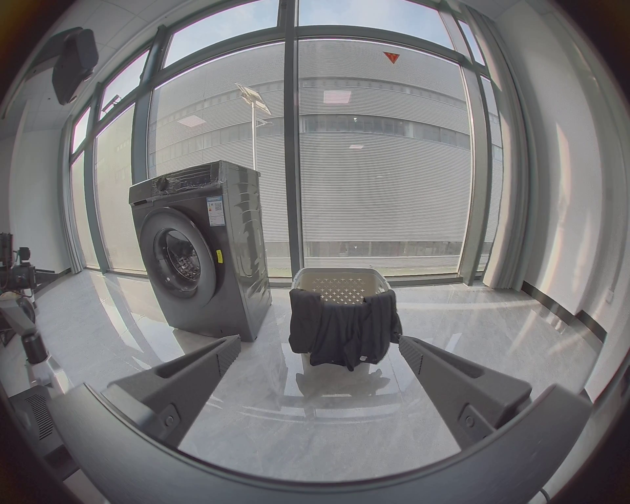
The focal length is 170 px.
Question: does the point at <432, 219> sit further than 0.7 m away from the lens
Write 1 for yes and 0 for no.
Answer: 1

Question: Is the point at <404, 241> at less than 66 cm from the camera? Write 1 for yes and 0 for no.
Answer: 0

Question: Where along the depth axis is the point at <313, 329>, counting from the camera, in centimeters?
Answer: 56.4 cm.

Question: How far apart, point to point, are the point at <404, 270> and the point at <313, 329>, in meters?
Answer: 1.069 m or so.

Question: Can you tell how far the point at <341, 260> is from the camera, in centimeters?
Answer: Roughly 131.0 cm from the viewpoint.

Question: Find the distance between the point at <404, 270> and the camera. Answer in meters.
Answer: It's about 1.318 m away.

